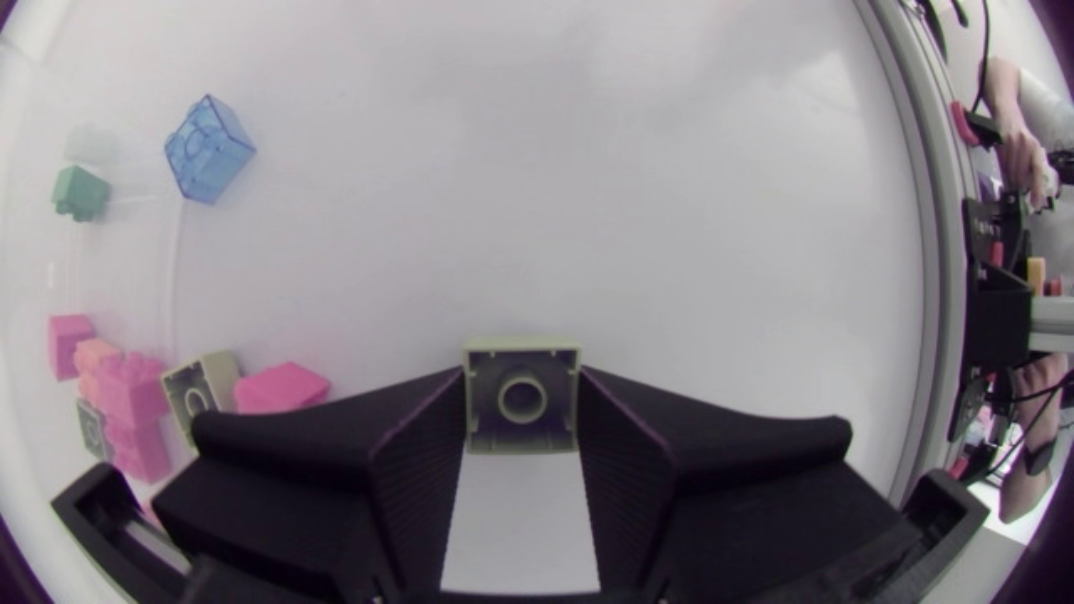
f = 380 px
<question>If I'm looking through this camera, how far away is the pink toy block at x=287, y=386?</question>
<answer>About 10.1cm.</answer>
